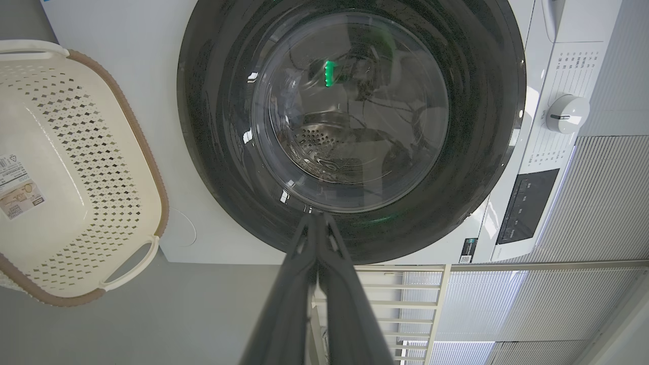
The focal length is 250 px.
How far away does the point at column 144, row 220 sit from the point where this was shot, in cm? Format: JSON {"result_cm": 39.4}
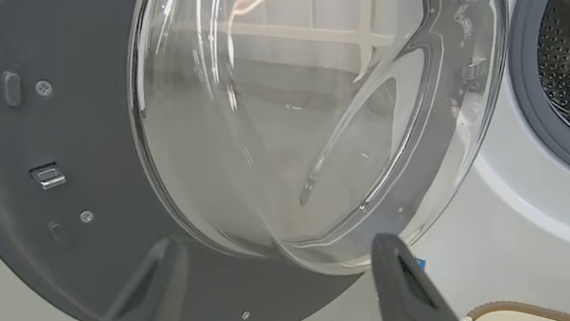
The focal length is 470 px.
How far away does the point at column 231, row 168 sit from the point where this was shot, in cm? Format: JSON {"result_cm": 25.2}
